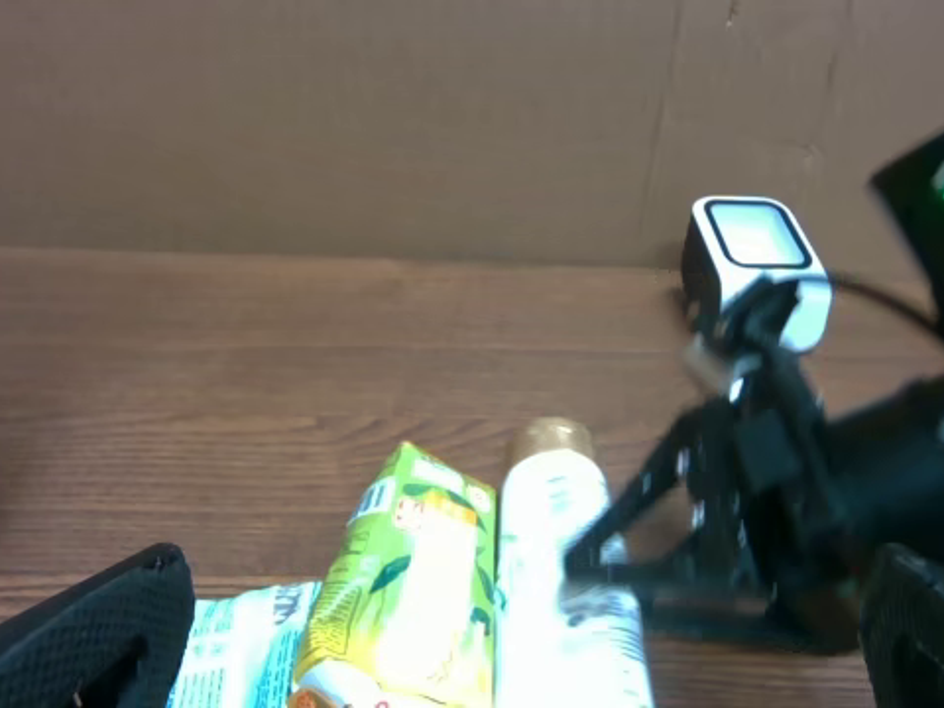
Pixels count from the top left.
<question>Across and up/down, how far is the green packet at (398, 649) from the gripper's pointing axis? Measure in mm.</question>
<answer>Left: 40 mm and down: 117 mm</answer>
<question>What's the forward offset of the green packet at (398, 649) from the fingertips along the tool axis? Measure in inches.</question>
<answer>3.3 in</answer>
